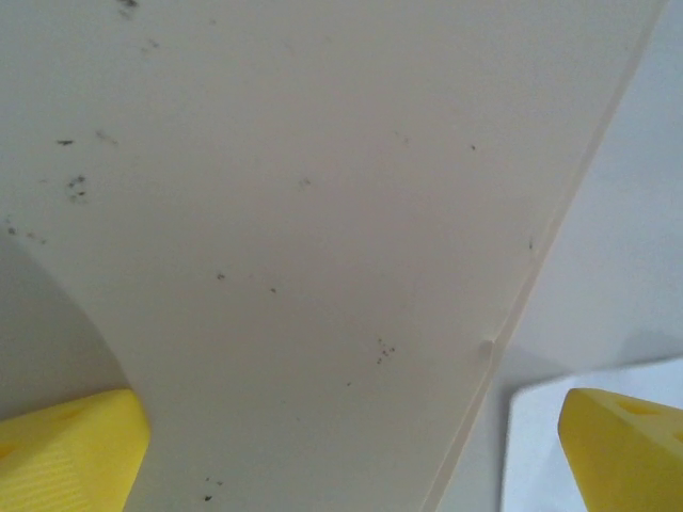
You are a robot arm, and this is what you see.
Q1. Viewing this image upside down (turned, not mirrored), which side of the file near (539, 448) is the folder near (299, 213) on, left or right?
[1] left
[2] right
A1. 2

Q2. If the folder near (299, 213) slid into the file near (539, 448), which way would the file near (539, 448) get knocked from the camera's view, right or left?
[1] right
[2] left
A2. 1

